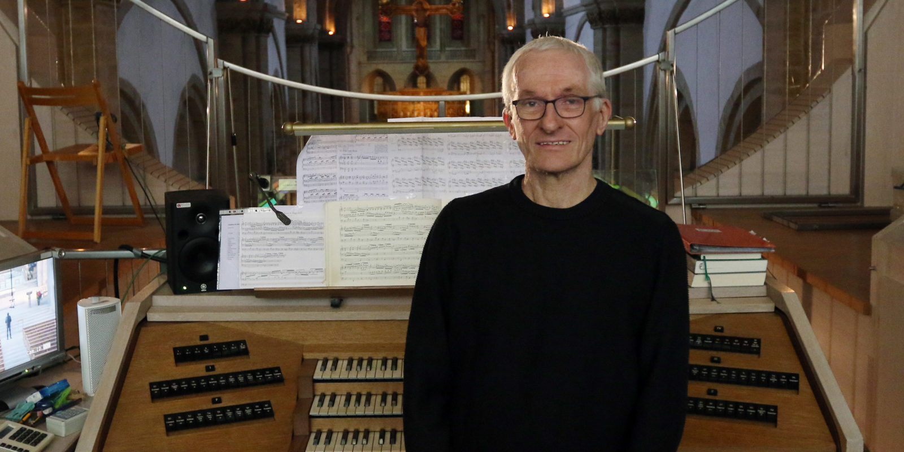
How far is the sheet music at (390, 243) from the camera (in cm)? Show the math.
Endpoints: (324, 209), (441, 209)
Real size ~ 35.2 cm
Size in the image = 441 - 324 = 117 px
Focal length ~ 760 px
Depth = focal length * real size / size in the image = 760 * 35.2 / 117 = 228.6 cm
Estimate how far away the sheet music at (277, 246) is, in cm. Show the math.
Endpoints: (239, 246), (324, 246)
Real size ~ 25.6 cm
Size in the image = 324 - 239 = 85 px
Depth = focal length * real size / size in the image = 760 * 25.6 / 85 = 228.9 cm
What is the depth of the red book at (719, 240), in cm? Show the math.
Endpoints: (683, 244), (773, 244)
Real size ~ 27.1 cm
Size in the image = 773 - 683 = 90 px
Depth = focal length * real size / size in the image = 760 * 27.1 / 90 = 228.8 cm
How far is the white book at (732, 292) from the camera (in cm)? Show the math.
Endpoints: (688, 293), (766, 291)
Real size ~ 23.4 cm
Size in the image = sqrt((766 - 688)**2 + (293 - 291)**2) = 78 px
Depth = focal length * real size / size in the image = 760 * 23.4 / 78 = 228.0 cm
